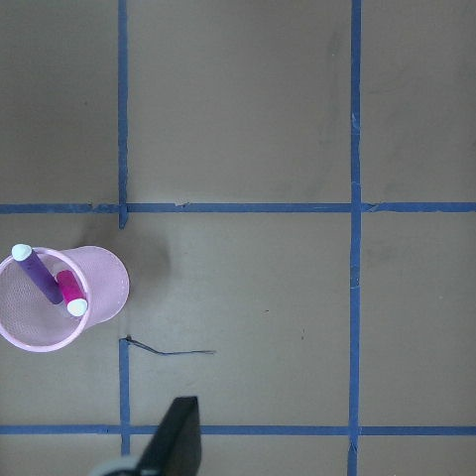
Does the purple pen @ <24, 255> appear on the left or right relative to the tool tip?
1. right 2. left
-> 2.
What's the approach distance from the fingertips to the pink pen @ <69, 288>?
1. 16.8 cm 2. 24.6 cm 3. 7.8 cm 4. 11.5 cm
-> 2.
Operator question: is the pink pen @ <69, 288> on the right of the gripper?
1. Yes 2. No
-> 2.
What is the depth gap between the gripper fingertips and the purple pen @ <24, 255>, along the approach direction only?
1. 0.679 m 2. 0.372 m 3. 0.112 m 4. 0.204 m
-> 4.
